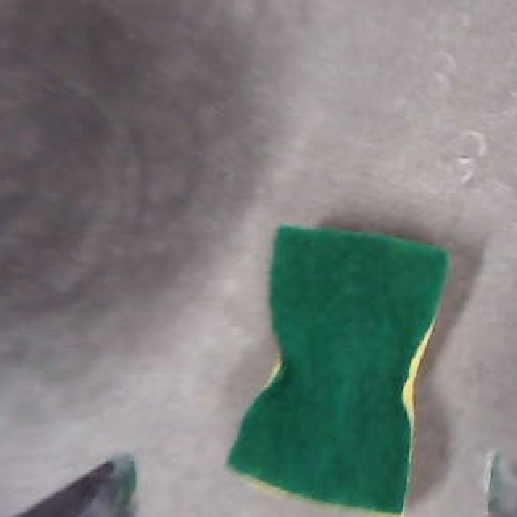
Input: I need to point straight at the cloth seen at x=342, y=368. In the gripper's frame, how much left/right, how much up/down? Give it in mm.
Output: 11 millimetres to the right, 34 millimetres down.
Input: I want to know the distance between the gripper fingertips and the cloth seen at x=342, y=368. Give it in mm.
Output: Roughly 129 millimetres.
